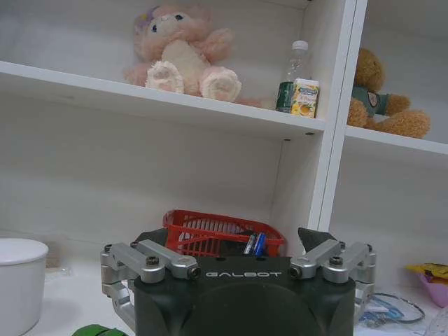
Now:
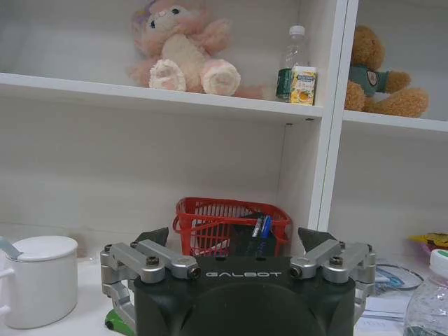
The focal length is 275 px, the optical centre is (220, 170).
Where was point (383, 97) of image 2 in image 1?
[383, 118]
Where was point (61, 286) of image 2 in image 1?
[22, 297]
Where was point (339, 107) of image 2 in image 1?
[342, 122]
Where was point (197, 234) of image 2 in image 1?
[184, 249]
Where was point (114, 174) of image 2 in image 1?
[100, 180]
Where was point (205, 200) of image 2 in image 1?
[195, 214]
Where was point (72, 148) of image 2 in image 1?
[58, 149]
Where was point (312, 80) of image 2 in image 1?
[314, 94]
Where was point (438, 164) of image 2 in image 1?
[435, 191]
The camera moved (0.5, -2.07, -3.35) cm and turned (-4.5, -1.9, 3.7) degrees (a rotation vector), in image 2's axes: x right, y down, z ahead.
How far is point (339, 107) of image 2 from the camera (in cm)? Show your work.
Same point in image 1: (342, 122)
Lens distortion: small
Corrected for the turn = (342, 122) rotated by (4.5, 1.9, -3.7) degrees = (351, 90)
Disparity in y = 90 − 107 = -17 px
Pixels from centre = 90 − 170 = -80 px
Depth = (focal length × move down − pixels from centre × move ahead) / disparity = (275 × (-2.07) − (-80) × (-3.35)) / (-17) = (-569.25 − 268) / (-17) = -837.25 / (-17) = 49.2 cm
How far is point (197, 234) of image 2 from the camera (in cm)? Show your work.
Same point in image 1: (184, 249)
Lens distortion: small
Corrected for the turn = (184, 249) rotated by (4.5, 1.9, -3.7) degrees = (198, 228)
Disparity in y = 228 − 234 = -6 px, too small to triangulate
Depth ≈ 56.3 cm
